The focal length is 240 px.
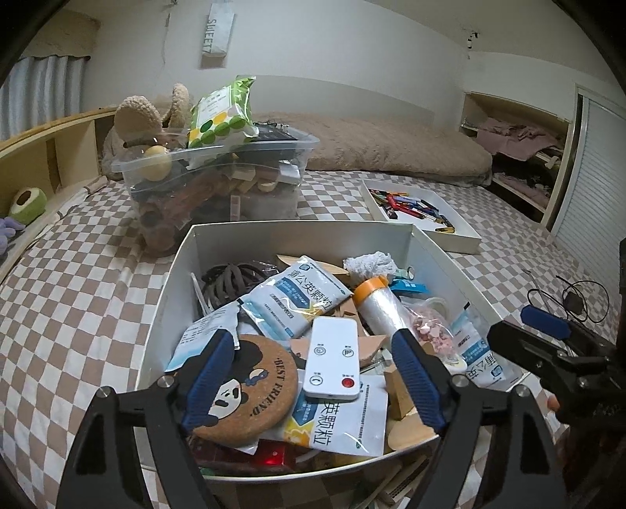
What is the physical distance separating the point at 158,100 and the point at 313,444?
124.4 cm

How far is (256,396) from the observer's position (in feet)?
0.44

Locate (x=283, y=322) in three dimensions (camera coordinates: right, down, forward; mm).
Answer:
(-24, 48, 209)

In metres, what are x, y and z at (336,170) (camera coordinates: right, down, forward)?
(0.102, -0.389, 0.902)

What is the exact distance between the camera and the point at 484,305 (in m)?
0.20

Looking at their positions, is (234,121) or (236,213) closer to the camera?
(234,121)

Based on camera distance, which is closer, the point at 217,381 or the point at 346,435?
the point at 217,381

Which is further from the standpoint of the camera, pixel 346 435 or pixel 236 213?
pixel 236 213

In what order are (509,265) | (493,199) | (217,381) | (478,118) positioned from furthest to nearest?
(478,118)
(493,199)
(509,265)
(217,381)

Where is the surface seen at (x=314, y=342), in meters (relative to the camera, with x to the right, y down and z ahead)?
(0.003, 0.059, 0.184)

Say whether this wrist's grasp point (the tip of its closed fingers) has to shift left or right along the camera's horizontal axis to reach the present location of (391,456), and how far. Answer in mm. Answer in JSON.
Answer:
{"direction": "right", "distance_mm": 44}

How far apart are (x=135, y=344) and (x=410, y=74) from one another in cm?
160.6

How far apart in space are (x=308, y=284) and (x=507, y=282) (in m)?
0.50

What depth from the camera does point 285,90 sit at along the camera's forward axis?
0.92m

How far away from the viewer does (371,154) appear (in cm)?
86.8

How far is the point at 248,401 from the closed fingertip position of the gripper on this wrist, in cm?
6.3

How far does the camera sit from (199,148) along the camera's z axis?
30.0 cm

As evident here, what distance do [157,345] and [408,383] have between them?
6.54 inches

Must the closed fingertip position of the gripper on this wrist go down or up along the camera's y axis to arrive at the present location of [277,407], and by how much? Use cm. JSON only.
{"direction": "down", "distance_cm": 4.9}

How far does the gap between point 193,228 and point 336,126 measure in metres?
0.87

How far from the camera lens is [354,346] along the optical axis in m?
0.18

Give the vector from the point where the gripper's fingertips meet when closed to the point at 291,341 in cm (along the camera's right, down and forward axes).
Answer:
(-1.6, 2.6, 6.4)

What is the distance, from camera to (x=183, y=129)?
12.24 inches

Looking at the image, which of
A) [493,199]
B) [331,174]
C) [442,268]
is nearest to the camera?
[442,268]

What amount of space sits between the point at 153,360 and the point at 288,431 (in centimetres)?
10.4

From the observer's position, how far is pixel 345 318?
0.692 ft

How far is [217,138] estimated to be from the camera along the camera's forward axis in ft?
1.00
